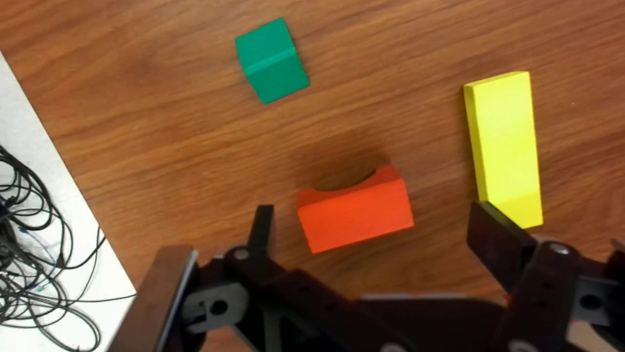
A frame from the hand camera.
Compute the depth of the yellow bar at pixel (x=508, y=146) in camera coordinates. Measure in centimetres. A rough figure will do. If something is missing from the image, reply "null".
20
